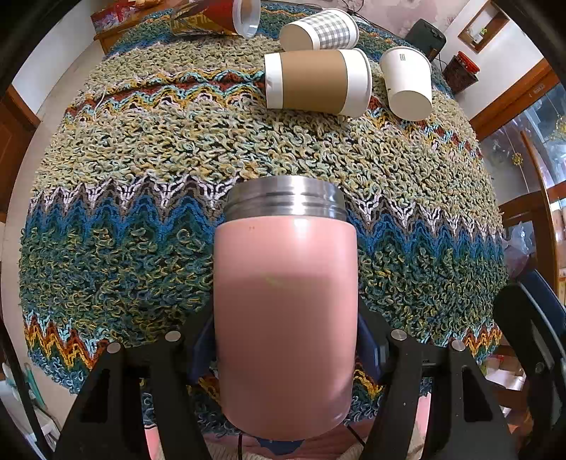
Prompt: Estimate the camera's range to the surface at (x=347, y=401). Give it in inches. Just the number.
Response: 2.9

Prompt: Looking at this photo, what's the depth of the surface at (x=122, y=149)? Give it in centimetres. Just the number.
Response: 14.2

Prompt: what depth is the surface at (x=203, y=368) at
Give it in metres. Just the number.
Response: 0.069

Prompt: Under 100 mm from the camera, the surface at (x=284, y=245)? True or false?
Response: True.

